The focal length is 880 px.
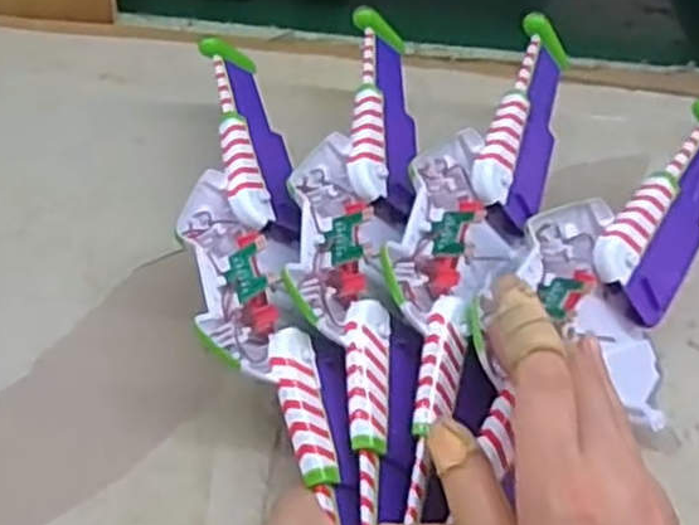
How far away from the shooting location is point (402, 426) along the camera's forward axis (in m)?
0.383

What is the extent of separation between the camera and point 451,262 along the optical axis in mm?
426

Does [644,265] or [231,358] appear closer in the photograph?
[231,358]

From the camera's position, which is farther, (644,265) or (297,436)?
(644,265)

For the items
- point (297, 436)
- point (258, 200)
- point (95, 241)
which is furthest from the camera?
point (95, 241)

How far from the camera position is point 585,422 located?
32.8 centimetres

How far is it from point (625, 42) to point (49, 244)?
645 millimetres

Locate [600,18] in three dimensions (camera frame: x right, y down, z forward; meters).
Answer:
(0.253, -0.251, 0.915)

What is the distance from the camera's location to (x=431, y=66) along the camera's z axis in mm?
573

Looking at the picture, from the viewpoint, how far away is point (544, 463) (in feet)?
1.026

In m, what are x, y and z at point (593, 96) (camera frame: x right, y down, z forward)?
(0.153, -0.107, 0.573)

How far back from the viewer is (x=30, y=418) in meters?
0.409

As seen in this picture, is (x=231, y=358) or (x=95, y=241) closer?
(x=231, y=358)

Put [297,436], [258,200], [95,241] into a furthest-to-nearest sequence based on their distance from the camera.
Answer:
[95,241], [258,200], [297,436]

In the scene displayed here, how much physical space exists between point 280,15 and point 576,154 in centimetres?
22.8

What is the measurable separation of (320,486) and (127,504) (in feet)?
0.301

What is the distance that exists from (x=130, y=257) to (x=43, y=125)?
0.109 m

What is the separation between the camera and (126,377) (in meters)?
0.428

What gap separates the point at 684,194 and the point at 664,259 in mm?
35

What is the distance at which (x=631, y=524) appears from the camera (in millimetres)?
311

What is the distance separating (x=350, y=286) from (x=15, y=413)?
16.9 centimetres

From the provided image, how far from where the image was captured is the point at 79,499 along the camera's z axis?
394 millimetres

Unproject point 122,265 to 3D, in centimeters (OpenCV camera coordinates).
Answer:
(-12.0, 0.1, 45.7)
